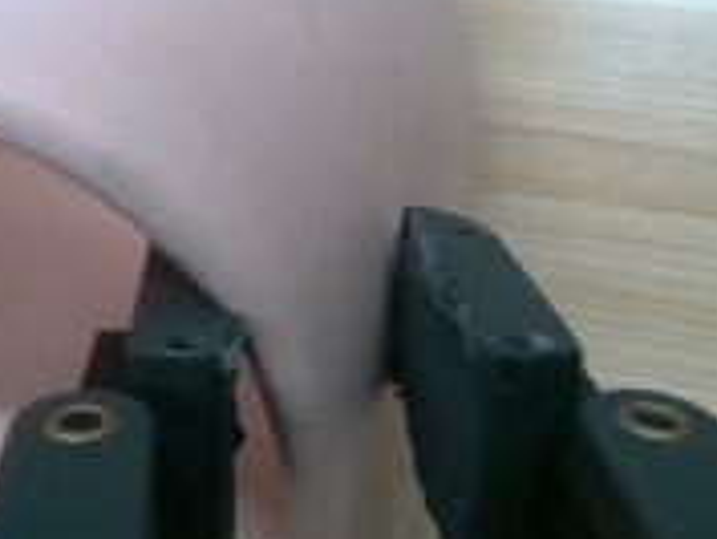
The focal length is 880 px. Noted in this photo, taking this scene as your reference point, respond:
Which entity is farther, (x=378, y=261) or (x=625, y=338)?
(x=625, y=338)

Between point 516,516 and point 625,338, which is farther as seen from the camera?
point 625,338

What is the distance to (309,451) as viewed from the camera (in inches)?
3.45

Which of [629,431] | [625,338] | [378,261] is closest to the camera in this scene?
[629,431]

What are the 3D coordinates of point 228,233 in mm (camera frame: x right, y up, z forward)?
(-12, 3, 80)

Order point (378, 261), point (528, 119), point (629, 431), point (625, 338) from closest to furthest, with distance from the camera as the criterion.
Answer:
point (629, 431)
point (378, 261)
point (625, 338)
point (528, 119)

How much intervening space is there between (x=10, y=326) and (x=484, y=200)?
0.280 feet

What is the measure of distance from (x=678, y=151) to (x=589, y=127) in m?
0.015

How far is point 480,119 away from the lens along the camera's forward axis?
0.167m

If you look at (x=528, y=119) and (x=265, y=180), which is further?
(x=528, y=119)

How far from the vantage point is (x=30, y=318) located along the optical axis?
0.146 metres

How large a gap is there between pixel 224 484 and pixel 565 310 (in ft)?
0.281

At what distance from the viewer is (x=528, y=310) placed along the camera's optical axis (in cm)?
8.1

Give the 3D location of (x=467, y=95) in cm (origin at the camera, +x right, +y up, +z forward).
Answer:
(2.0, 3.2, 16.6)

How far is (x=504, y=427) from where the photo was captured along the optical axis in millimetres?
76

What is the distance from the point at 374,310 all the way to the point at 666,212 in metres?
0.075

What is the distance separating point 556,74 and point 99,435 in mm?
128

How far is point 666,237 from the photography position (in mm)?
153

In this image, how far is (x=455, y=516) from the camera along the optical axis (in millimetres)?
81

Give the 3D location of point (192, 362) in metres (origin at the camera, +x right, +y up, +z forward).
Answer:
(-0.014, -0.008, 0.072)

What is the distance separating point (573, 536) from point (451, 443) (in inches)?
0.50

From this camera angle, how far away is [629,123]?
164 millimetres

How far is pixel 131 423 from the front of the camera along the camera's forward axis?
68 mm
